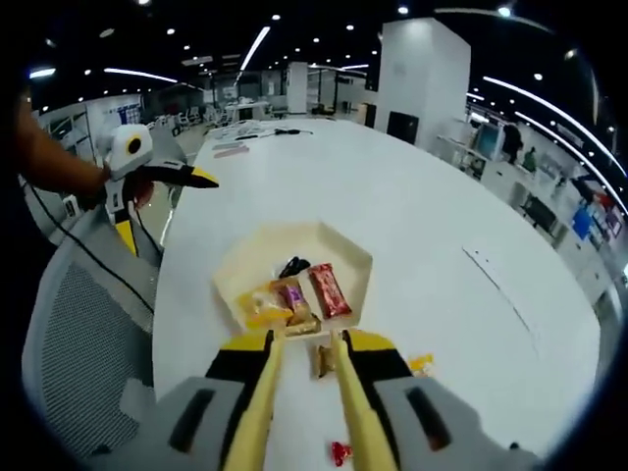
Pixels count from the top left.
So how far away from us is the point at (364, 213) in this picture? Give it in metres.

0.433

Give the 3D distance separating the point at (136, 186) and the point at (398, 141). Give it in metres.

1.288

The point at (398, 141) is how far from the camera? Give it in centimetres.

107.9

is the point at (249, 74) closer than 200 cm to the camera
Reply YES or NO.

NO.

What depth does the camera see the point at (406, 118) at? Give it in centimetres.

212.9

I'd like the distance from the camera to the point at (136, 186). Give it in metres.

0.240

